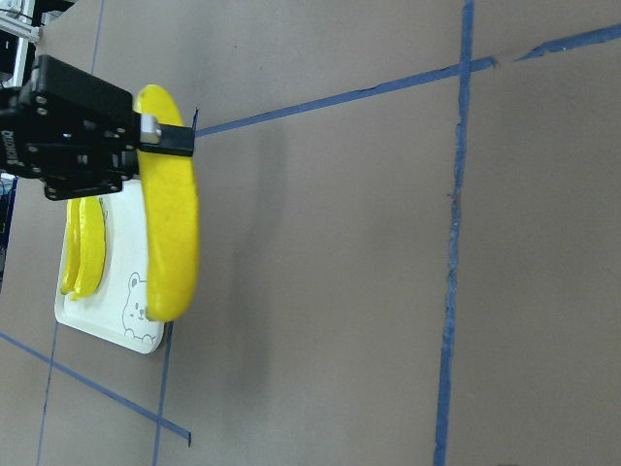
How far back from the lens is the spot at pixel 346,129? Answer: 18.0 inches
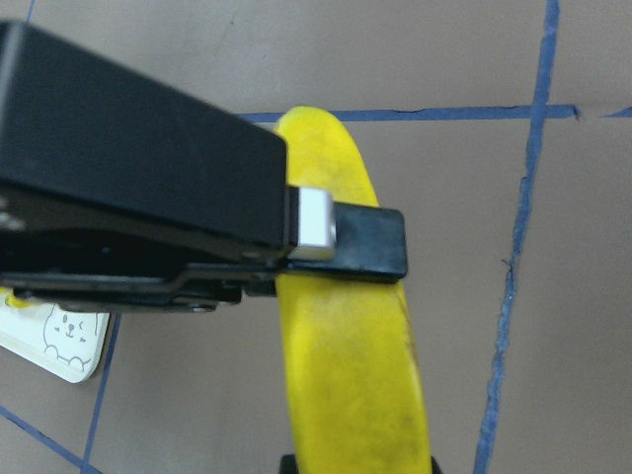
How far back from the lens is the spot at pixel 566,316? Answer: 11.6 inches
